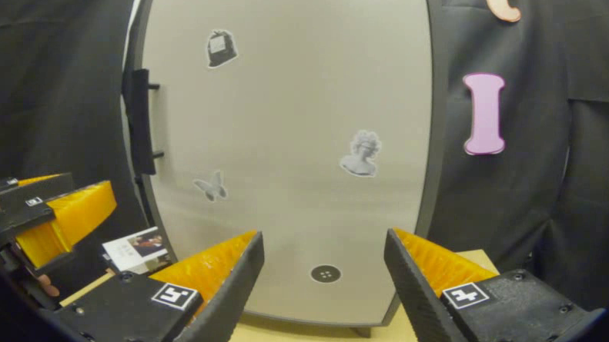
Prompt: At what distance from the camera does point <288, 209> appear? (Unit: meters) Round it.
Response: 0.33 meters

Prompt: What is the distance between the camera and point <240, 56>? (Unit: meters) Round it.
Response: 0.27 meters

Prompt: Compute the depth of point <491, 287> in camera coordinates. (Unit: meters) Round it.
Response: 0.07 meters

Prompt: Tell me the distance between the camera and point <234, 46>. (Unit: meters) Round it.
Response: 0.27 meters

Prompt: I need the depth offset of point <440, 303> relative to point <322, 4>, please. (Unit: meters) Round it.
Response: -0.16 meters

